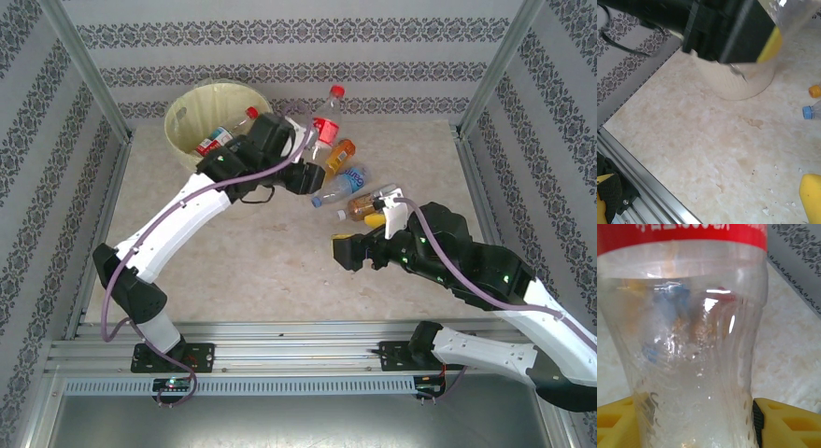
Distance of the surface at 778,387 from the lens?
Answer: 44.7 cm
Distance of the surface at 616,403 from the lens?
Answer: 7.8 cm
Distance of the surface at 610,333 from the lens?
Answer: 38.1 cm
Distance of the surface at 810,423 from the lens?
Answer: 6.9 cm
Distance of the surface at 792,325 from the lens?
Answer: 53.1 cm
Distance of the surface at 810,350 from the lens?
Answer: 51.6 cm
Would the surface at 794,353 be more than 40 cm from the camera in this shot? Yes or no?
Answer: Yes
